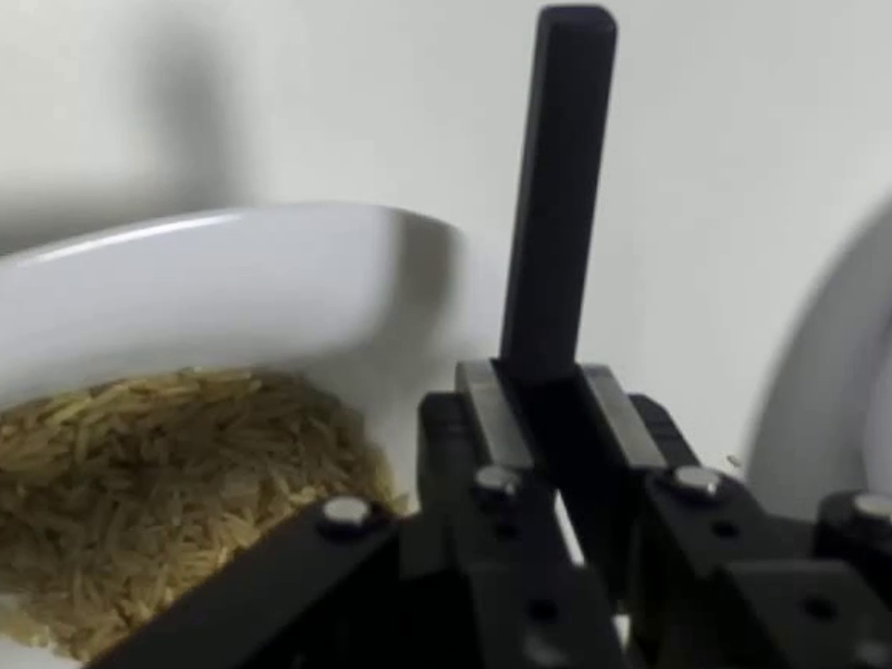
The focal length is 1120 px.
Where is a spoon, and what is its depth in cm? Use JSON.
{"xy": [560, 178], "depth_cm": 15.6}
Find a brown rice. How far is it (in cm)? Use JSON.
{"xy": [105, 487], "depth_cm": 18.8}
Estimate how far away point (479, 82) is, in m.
0.225
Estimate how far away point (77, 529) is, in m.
0.188
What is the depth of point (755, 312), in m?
0.312
